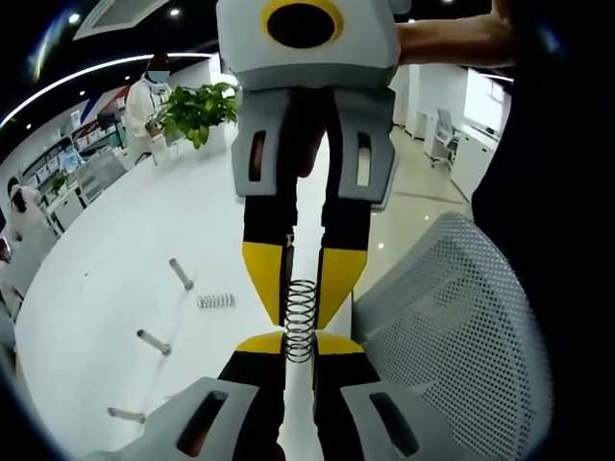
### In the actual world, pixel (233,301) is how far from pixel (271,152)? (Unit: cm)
22.2 cm

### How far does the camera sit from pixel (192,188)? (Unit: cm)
51.2 cm

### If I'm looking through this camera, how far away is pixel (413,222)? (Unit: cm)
163.5 cm

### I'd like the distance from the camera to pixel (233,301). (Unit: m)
0.256 m

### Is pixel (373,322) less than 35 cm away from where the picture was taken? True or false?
true

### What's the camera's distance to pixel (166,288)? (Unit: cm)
26.7 cm

